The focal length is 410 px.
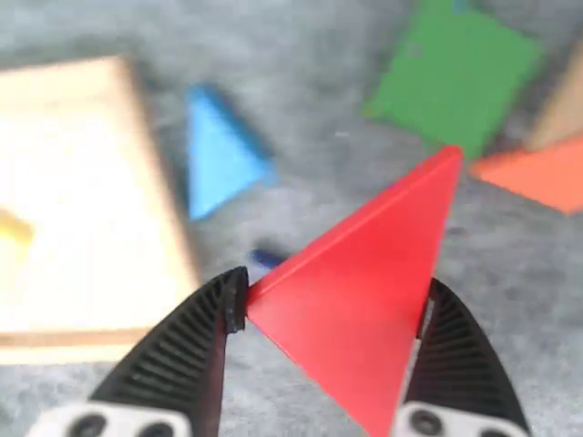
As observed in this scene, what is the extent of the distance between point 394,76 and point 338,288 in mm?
67

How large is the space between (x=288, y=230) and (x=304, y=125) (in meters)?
0.043

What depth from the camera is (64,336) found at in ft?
0.604

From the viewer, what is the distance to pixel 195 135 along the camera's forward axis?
137 millimetres

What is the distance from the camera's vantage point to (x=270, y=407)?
212 mm

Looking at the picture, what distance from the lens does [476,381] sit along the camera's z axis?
86 millimetres

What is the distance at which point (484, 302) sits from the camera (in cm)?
17.6

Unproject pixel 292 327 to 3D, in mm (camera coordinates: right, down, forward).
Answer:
(-2, 32, 122)

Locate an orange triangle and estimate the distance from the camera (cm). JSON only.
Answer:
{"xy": [537, 172], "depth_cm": 13.7}

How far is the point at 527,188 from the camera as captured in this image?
0.142m

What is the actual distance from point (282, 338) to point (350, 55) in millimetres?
91

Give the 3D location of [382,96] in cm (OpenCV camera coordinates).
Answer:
(2.6, -3.8, 12.9)

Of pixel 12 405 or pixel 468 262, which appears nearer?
pixel 468 262

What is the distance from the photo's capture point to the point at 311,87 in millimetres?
136

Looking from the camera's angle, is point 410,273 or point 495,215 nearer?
point 410,273

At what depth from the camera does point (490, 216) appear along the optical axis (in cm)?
15.7

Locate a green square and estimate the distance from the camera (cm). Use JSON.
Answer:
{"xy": [455, 68], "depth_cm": 12.4}

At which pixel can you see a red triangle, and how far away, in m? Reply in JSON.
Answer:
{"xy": [364, 264], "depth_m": 0.116}

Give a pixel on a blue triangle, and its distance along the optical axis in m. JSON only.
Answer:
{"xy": [218, 154], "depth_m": 0.140}

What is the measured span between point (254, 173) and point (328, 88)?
0.038m
